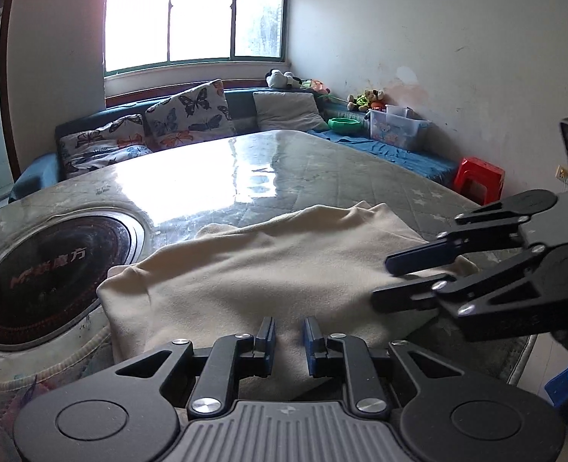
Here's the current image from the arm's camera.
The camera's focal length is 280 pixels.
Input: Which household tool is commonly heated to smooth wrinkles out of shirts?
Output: an iron
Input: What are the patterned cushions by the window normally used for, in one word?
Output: comfort
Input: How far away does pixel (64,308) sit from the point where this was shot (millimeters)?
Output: Looks like 191 millimetres.
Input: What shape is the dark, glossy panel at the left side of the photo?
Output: round
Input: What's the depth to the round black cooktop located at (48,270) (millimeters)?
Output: Roughly 232 millimetres from the viewpoint.
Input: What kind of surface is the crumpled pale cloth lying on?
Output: a shiny grey countertop
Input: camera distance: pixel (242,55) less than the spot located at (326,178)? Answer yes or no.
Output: no
